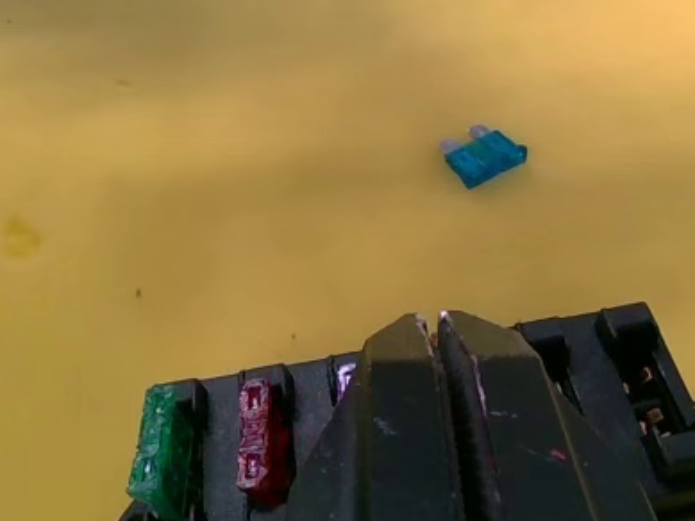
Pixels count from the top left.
Could you check which is nearer to the camera, point (410, 33) or point (175, 471)?
Point (175, 471)
Which lies at the greater depth: point (451, 409) or point (601, 338)?
Point (601, 338)
If I'm looking through this camera, how far away is point (424, 18)?
Approx. 0.229 meters
Measure how far point (536, 65) and point (451, 409) are from each other.
Approx. 0.163 meters
What is the distance between the camera and point (536, 65)?
Approx. 0.211 meters
how far away is point (36, 31) from the camera in this shot
Approx. 0.242 meters
